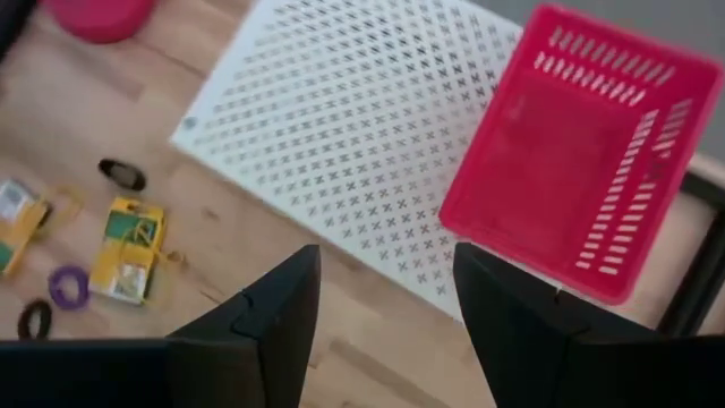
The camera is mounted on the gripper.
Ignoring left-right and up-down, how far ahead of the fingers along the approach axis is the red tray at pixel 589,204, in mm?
148 mm more.
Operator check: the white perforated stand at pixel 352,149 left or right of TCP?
The white perforated stand at pixel 352,149? left.
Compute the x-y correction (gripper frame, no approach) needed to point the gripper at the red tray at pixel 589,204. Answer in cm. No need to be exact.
In gripper coordinates, pointing the fingers straight at the red tray at pixel 589,204 calls for a shift of 15 cm right and 4 cm down.
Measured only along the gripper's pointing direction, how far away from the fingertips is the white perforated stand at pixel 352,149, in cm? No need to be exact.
About 19 cm.
